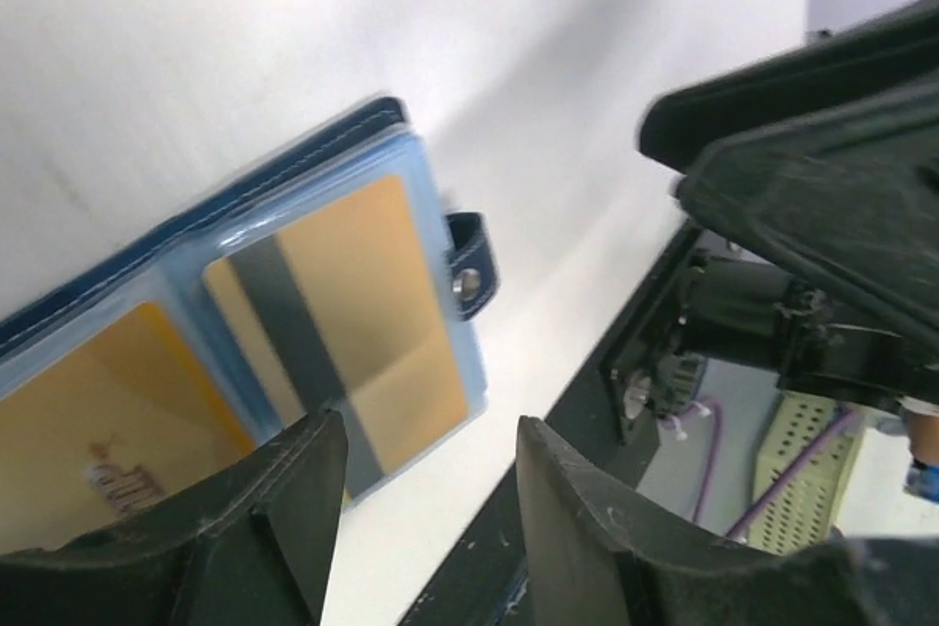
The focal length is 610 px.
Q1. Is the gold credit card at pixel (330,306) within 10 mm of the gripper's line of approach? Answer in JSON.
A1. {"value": false}

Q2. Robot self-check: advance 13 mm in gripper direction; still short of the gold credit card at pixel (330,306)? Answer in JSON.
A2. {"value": true}

